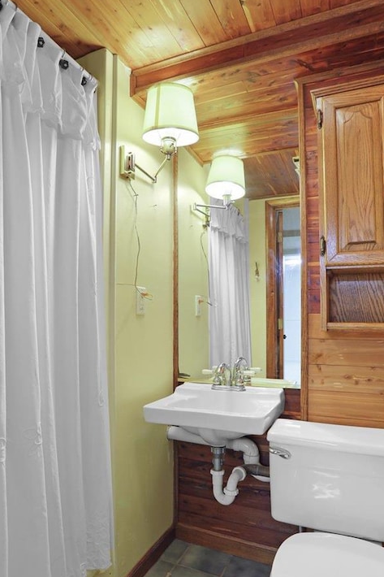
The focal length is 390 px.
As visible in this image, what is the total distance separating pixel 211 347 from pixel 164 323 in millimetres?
301

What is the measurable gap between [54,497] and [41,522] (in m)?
0.09

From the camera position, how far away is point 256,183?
211cm

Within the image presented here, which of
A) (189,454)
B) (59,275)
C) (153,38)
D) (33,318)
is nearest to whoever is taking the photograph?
(33,318)

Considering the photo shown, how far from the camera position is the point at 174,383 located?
212cm

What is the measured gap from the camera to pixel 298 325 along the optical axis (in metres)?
1.81

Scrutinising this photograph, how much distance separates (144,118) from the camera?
190 cm

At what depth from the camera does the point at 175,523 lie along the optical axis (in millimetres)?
2069

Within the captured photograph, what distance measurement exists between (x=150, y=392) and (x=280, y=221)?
107 cm

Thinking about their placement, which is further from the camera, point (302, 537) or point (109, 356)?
point (109, 356)

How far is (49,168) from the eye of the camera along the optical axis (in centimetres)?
139

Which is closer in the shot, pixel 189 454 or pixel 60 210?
pixel 60 210

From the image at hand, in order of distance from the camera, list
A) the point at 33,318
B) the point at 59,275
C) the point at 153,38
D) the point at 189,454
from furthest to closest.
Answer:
1. the point at 189,454
2. the point at 153,38
3. the point at 59,275
4. the point at 33,318

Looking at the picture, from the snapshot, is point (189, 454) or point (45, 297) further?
point (189, 454)

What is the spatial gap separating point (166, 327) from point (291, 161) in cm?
108

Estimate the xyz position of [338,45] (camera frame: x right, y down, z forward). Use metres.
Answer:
(0.58, -0.96, 1.60)

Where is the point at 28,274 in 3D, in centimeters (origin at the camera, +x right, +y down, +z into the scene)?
(-51, -4, 120)

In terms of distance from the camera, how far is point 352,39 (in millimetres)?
1564

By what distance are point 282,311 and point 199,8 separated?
1291 mm

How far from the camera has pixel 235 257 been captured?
6.92 feet

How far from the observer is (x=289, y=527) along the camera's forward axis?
1814 millimetres

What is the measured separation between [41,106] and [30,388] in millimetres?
941

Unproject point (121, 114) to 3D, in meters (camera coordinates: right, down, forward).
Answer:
(-0.32, -0.77, 1.77)
